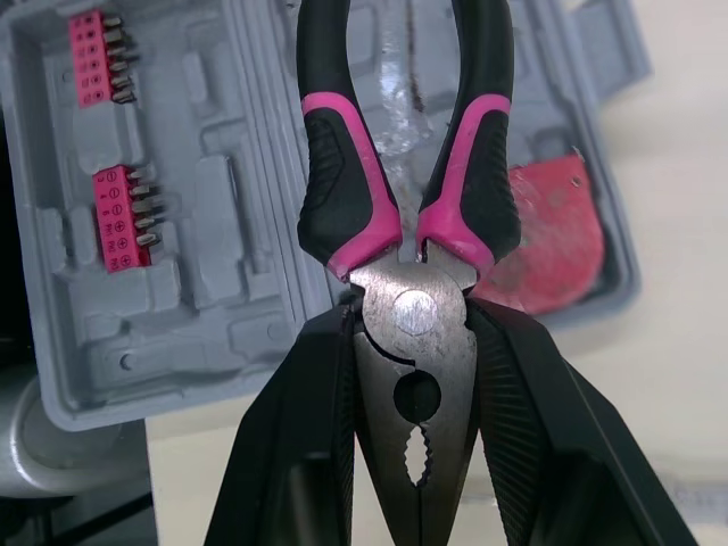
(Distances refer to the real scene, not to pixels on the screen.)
[INFO] pixel column 265, row 87 → pixel column 19, row 52 length: 122 mm.
[INFO] pixel column 559, row 286 z distance from camera: 163 mm.
[INFO] depth of pixel column 524, row 109: 184 mm.
[INFO] depth reading for pixel column 367, row 377: 83 mm.
[INFO] far object pixel column 505, row 100 vs pixel column 265, row 87: Pixel column 265, row 87.
[INFO] closer one (pixel column 19, row 52, pixel column 513, row 512): Pixel column 513, row 512.
[INFO] distance between pixel column 505, row 100 and pixel column 367, row 377: 66 mm.
